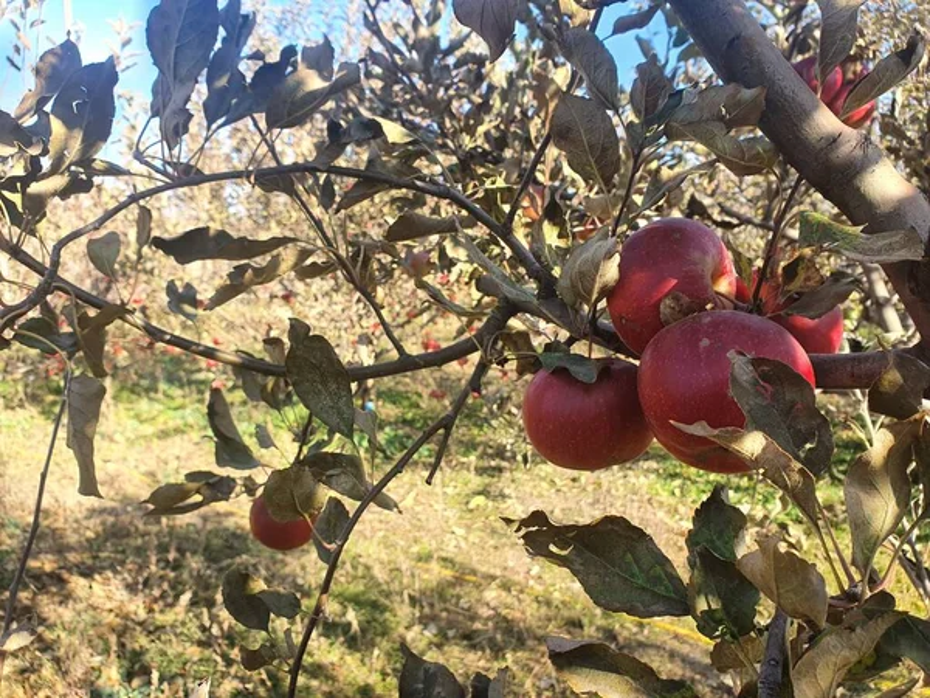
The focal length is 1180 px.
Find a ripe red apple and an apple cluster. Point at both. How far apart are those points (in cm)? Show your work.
Ripe red apple: pixel (707, 379), depth ≈ 48.9 cm
Apple cluster: pixel (671, 352), depth ≈ 49.8 cm
Offset across the image ≈ 1.7 cm
Depth offset = 49.8 − 48.9 = 0.9 cm
Straight-line distance = √(offset across the image² + depth offset²) = √(1.7² + 0.9²) = 1.9 cm
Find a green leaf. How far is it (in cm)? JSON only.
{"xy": [609, 563], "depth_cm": 48.4}
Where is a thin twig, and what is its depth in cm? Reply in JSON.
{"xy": [334, 248], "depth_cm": 68.9}
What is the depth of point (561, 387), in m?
0.588
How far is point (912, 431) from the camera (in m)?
0.427
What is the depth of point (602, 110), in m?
0.540
